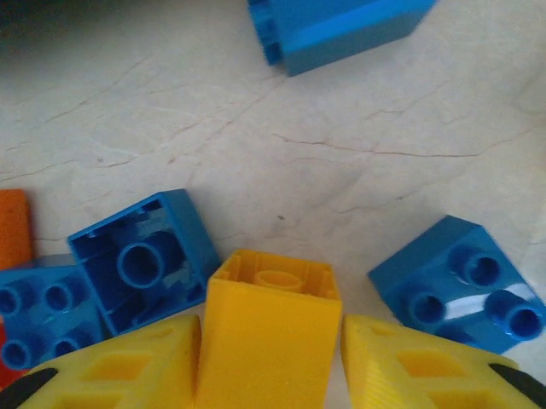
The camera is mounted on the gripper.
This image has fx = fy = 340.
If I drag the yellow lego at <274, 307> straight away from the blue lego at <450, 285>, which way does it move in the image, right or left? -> left
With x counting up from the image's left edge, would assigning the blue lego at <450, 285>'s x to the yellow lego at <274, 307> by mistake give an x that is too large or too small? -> too large
